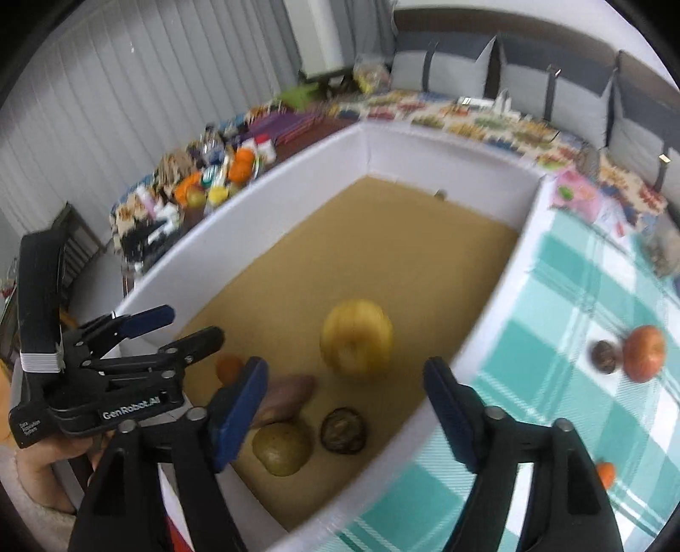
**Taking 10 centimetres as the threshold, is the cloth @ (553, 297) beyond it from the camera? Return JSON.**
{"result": true}

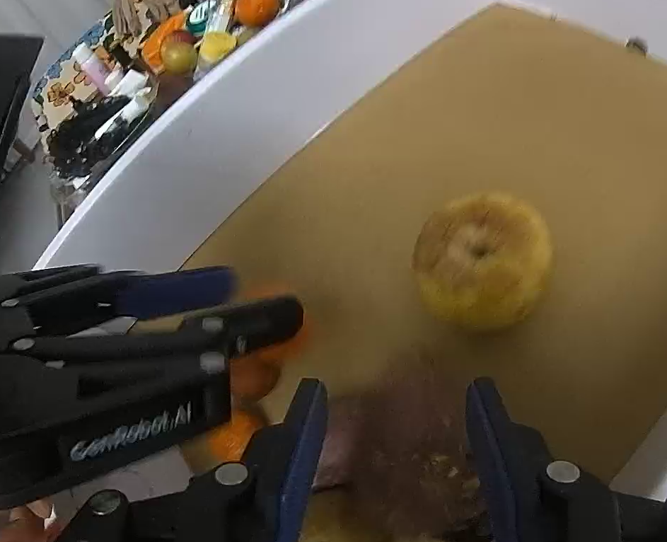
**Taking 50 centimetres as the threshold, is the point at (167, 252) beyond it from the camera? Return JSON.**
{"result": false}

